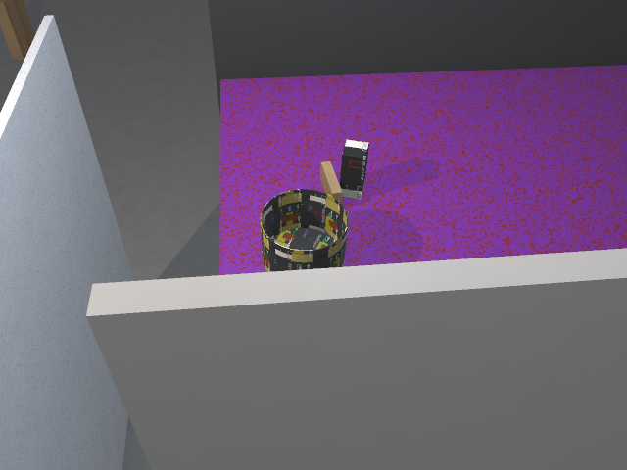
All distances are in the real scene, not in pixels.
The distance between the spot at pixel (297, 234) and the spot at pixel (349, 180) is 152 mm.
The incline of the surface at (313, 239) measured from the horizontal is 0 deg.
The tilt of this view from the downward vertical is 44 deg.
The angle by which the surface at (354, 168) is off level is 90 deg.
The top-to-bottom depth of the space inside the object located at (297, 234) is 95 mm.
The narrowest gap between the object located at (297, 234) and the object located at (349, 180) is 104 mm.
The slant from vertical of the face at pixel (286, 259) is 0 deg.
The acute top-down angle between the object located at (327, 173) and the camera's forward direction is 14 deg.
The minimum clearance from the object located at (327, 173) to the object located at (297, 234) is 61 mm.
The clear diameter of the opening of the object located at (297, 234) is 146 mm.
